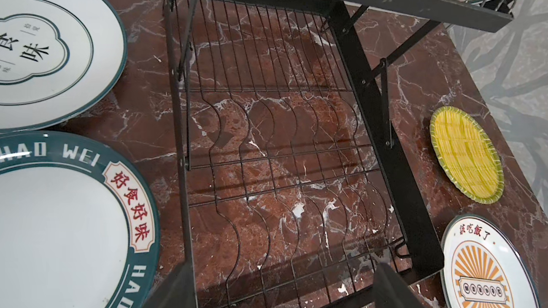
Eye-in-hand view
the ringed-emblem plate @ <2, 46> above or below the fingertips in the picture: Above.
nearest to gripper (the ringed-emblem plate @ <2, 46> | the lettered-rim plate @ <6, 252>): The lettered-rim plate.
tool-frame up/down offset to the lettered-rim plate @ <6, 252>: Down by 10.7 cm.
